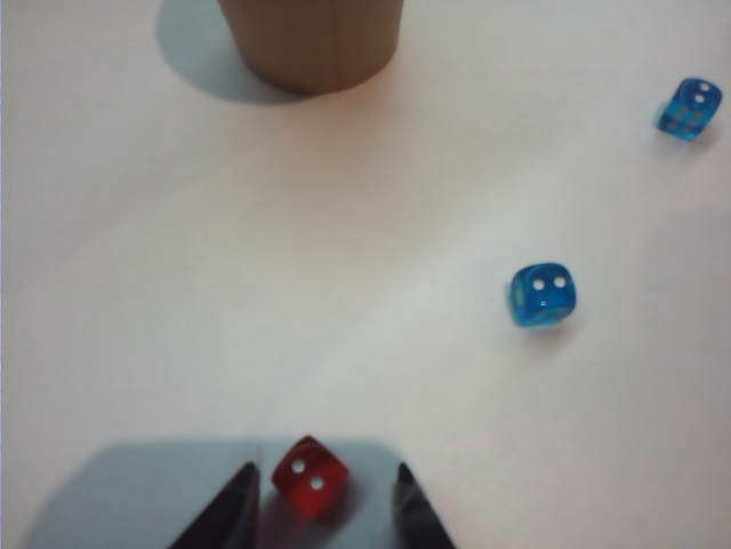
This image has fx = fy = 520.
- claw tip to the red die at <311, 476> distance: 6 millimeters
